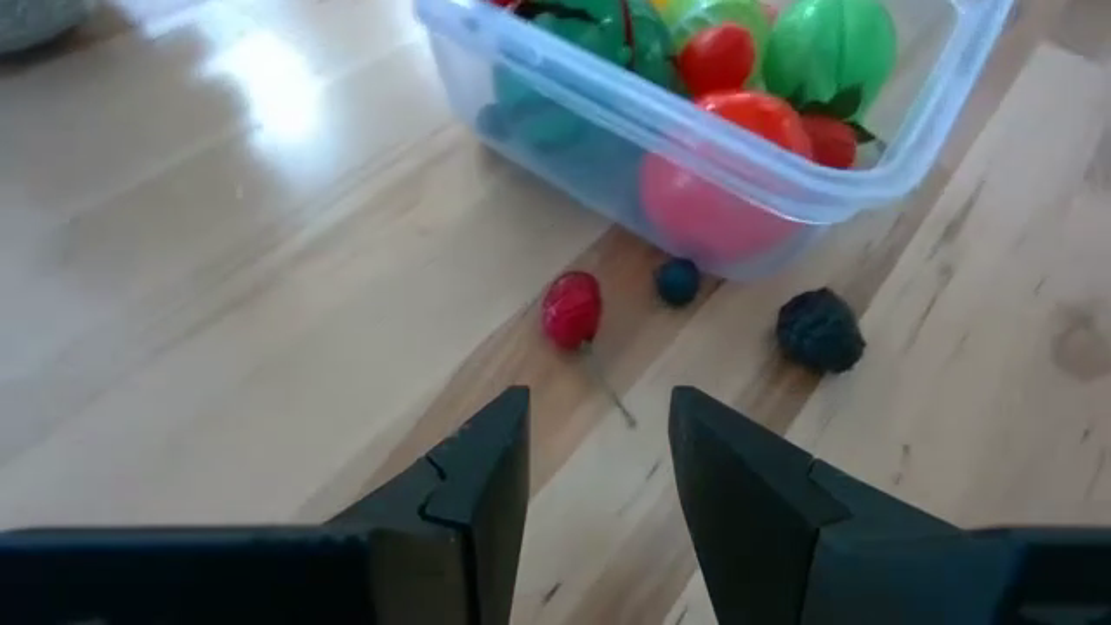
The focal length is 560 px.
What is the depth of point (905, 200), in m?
0.227
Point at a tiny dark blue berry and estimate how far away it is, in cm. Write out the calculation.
Position in the image: (676, 280)
Edge pixels: (660, 299), (694, 264)
Size in the image = √((694 - 660)² + (299 - 264)²) = 49 px
Physical size ≈ 1.6 cm
Distance from the camera = focal length × physical size / size in the image = 560 × 1.6 / 49 = 18.3 cm
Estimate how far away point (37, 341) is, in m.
0.162
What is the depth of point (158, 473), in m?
0.146
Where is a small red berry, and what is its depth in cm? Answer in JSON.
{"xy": [570, 311], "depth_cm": 16.7}
